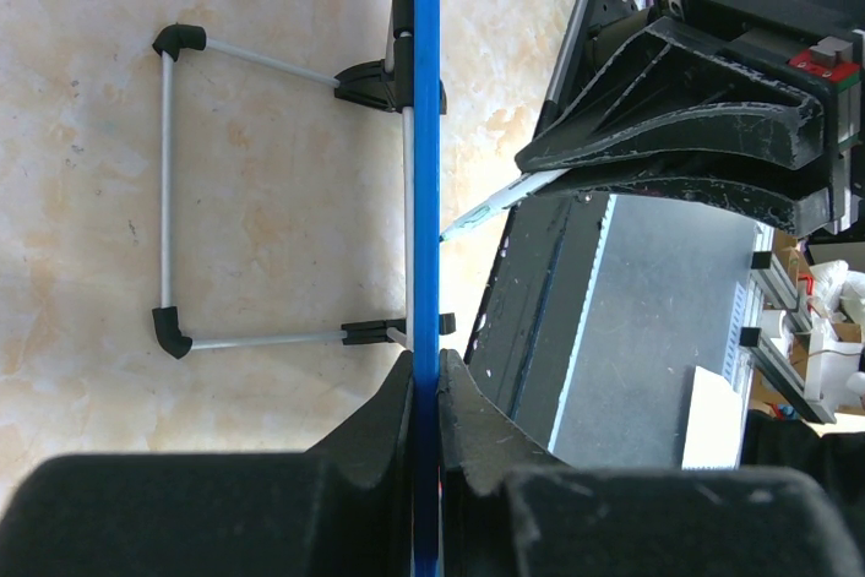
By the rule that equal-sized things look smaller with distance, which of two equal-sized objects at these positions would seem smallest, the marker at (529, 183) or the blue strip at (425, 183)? the marker
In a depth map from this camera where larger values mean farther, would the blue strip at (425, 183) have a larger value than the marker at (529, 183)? no
